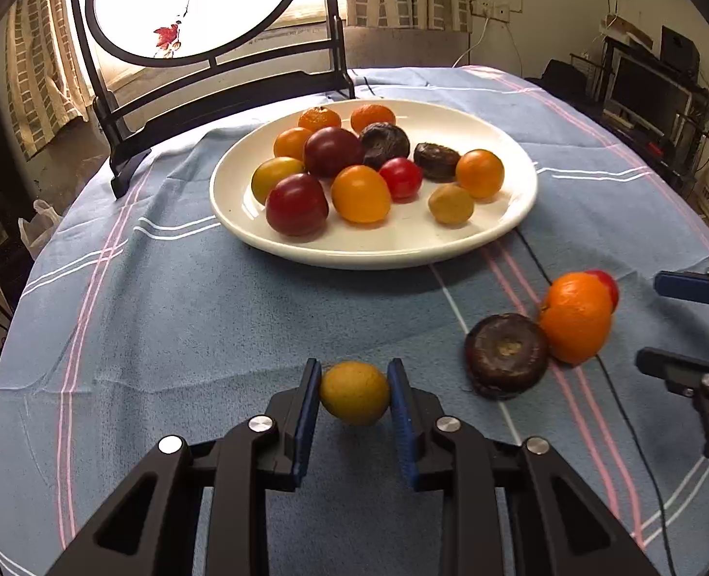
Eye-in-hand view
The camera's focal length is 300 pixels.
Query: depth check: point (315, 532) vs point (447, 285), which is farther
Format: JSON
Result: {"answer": "point (447, 285)"}
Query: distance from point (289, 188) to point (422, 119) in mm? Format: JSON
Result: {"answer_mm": 200}
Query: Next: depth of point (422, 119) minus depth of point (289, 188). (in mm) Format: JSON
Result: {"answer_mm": 114}
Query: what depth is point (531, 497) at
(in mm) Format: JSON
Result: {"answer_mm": 48}
